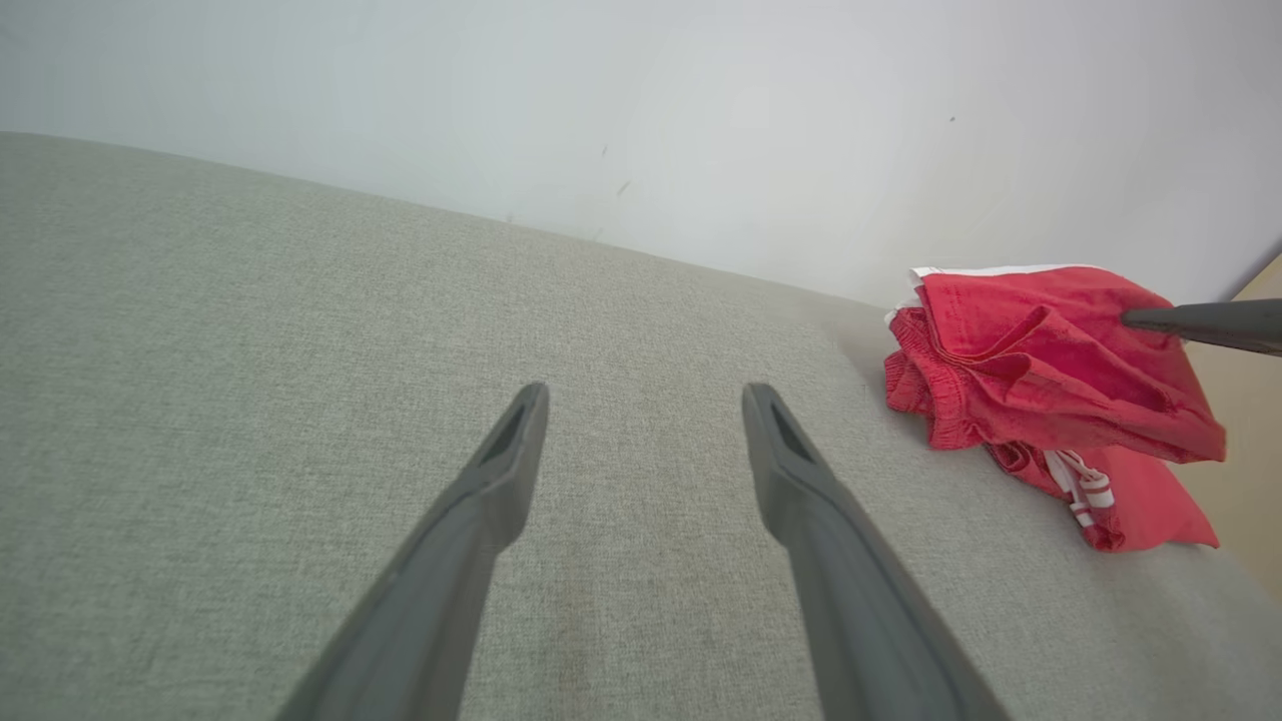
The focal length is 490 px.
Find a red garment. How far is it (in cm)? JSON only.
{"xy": [1026, 374], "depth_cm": 27.9}
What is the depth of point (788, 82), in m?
0.520
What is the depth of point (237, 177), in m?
0.313
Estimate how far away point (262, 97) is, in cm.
42.9
